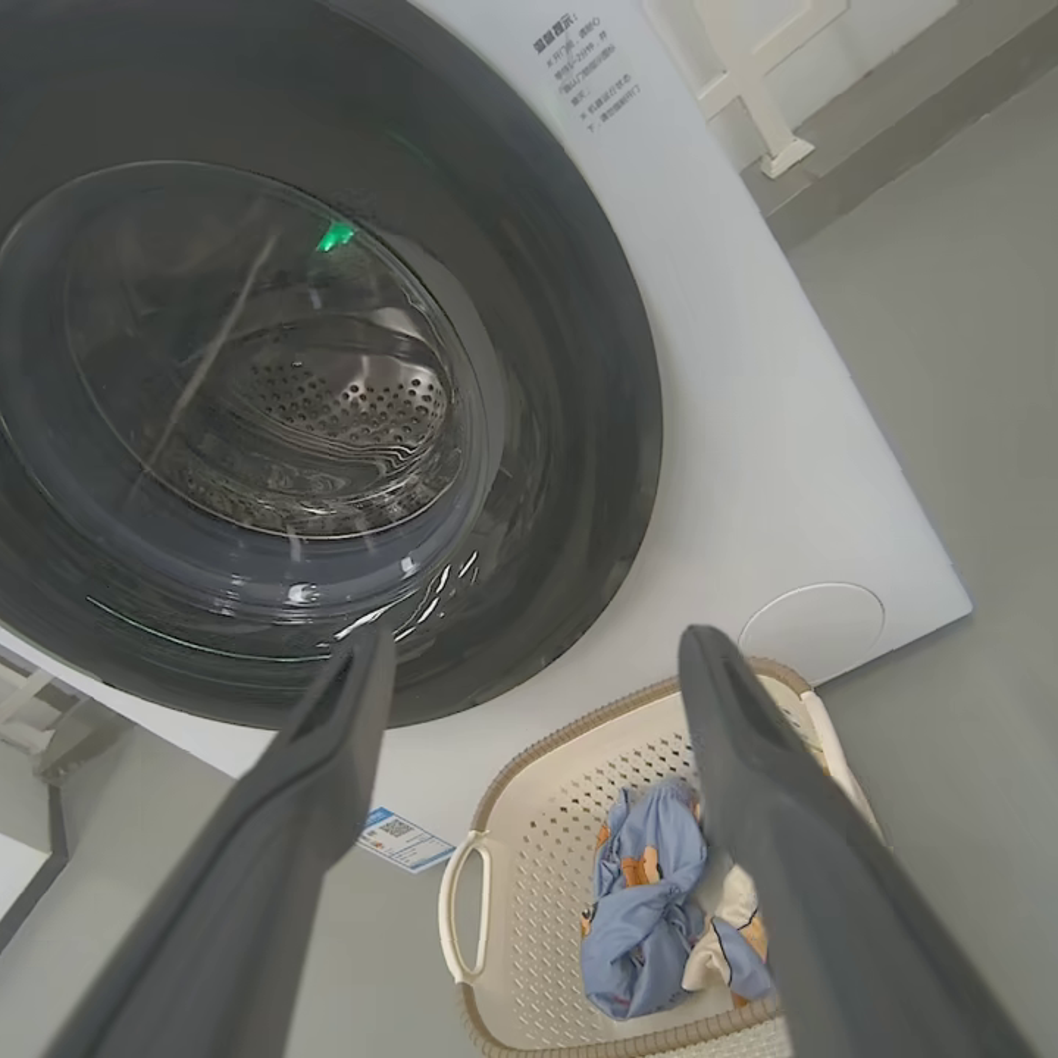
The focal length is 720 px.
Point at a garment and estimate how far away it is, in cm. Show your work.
Pixel: (651, 847)
Edge pixels: (596, 893), (690, 902)
Span in the image = √((690 - 596)² + (902 - 893)²) = 94 px
Actual span ≈ 7.0 cm
Distance = focal length × actual span / span in the image = 720 × 7.0 / 94 = 53.6 cm
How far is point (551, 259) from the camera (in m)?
0.335
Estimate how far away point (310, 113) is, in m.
0.309
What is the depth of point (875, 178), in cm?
106.3
